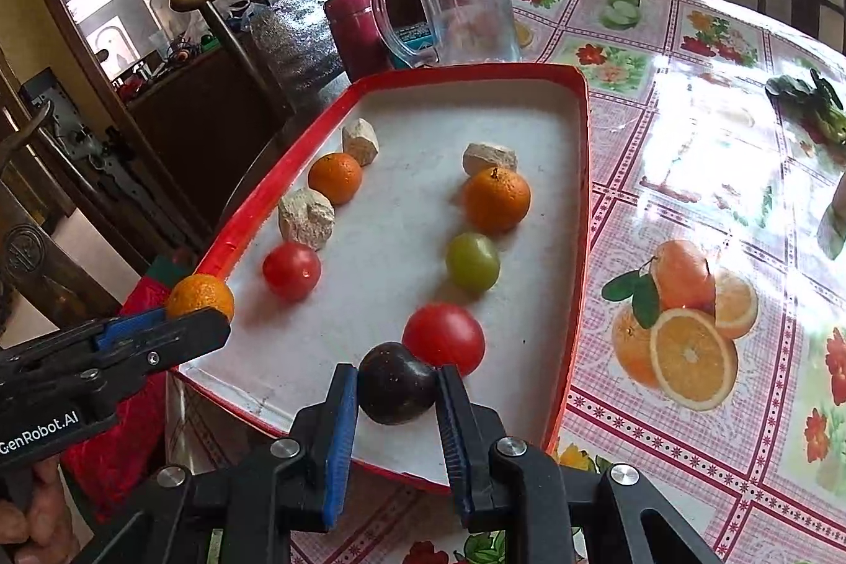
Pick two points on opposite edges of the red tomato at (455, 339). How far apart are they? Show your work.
Real size ≈ 3.2 cm
Edges: (408, 320), (485, 351)
Apparent size = √((485 − 408)² + (351 − 320)²) = 83 px
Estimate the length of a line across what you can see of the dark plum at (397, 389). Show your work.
Real size ≈ 2.8 cm
Edges: (397, 342), (397, 425)
Apparent size = 425 − 342 = 83 px
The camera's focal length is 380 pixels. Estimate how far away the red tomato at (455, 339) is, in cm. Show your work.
Distance from the camera = focal length × real size / apparent size = 380 × 3.2 / 83 = 14.7 cm
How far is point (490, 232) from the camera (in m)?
0.20
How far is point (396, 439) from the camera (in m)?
0.15
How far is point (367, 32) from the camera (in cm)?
42.1
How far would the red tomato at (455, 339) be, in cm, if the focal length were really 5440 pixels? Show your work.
Distance from the camera = focal length × real size / apparent size = 5440 × 3.2 / 83 = 209.7 cm
